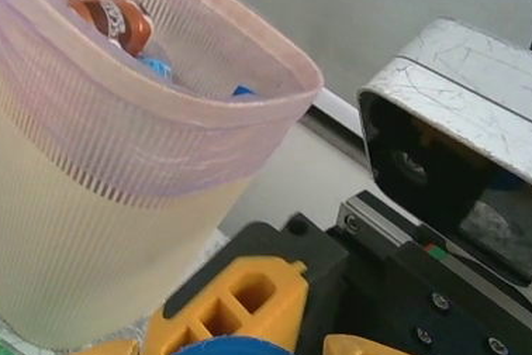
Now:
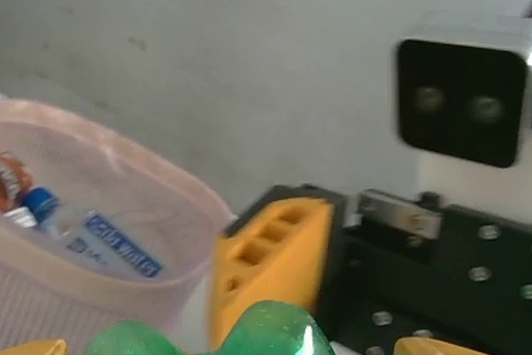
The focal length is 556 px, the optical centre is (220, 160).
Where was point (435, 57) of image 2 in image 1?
moved
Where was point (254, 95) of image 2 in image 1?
out of view
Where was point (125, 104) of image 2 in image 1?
out of view
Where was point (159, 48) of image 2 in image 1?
out of view
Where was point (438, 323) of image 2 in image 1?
moved
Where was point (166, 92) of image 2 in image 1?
out of view
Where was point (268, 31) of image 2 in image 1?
out of view
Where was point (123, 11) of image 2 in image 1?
out of view
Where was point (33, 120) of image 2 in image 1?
out of view
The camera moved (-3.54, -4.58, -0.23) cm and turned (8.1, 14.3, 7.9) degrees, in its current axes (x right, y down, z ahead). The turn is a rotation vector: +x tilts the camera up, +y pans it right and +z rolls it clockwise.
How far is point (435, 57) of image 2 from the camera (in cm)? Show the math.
Same point in image 1: it moved, so can't triangulate
Depth ≈ 16.5 cm
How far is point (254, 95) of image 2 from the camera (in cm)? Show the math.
Same point in image 1: out of view, so can't triangulate
Depth ≈ 72.0 cm
